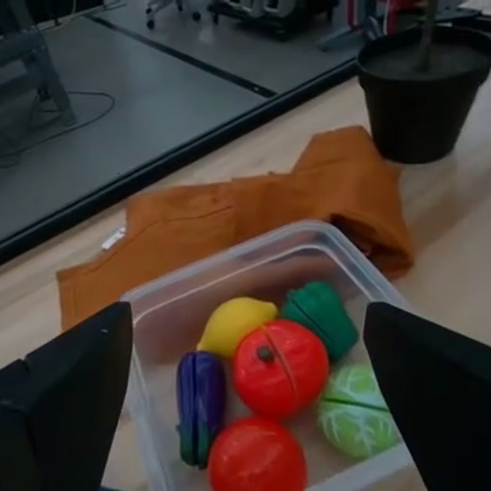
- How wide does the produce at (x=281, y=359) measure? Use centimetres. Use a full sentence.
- The width of the produce at (x=281, y=359) is 5.8 cm.
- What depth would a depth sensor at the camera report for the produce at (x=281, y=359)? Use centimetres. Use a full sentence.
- In camera coordinates, the produce at (x=281, y=359) has a depth of 25.6 cm.
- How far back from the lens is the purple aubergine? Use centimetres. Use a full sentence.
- Measured from the camera, the purple aubergine is 28.9 cm away.
